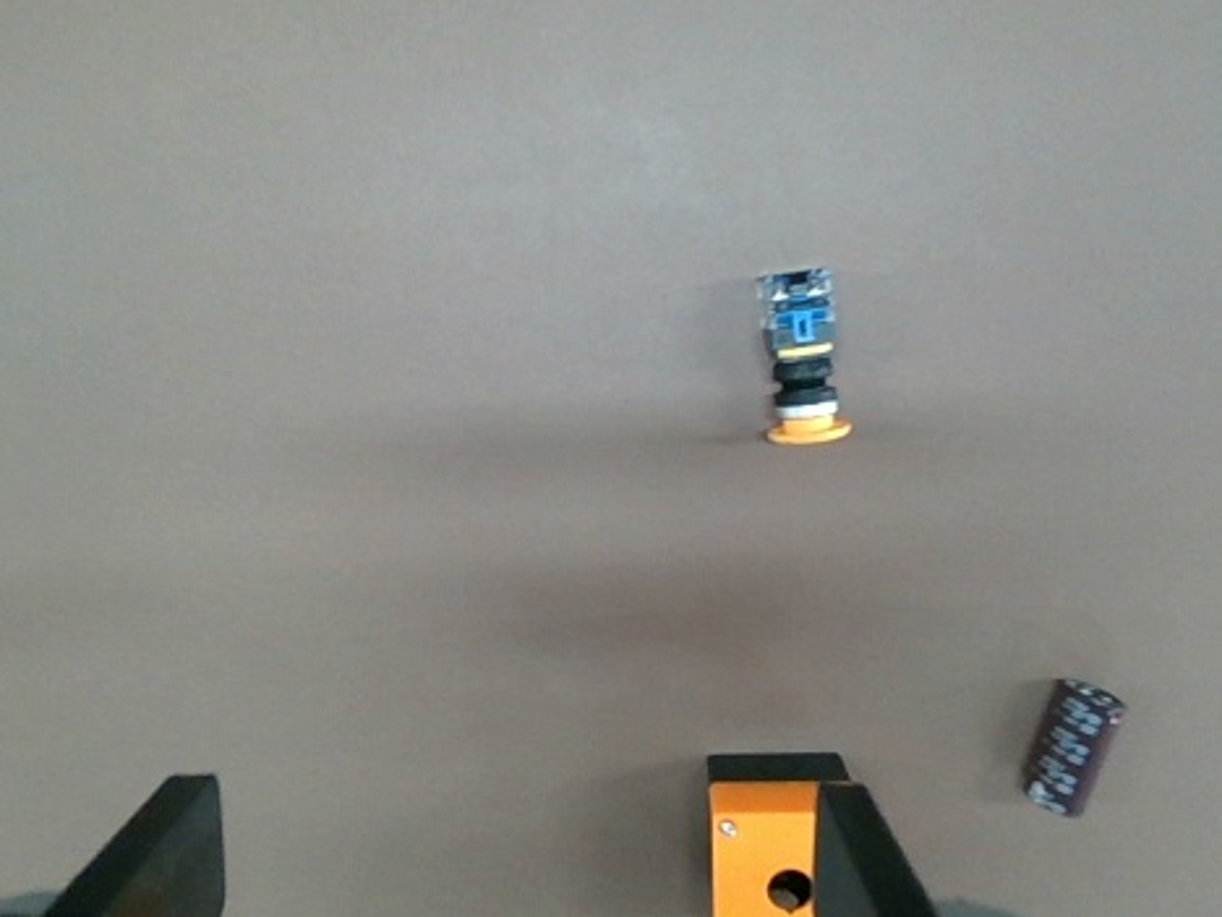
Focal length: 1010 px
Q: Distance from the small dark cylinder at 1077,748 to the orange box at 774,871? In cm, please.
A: 16.1cm
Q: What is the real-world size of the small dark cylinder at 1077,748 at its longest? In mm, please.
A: 66mm
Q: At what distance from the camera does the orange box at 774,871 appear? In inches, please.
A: 18.6in
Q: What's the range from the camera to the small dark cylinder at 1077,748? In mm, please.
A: 490mm
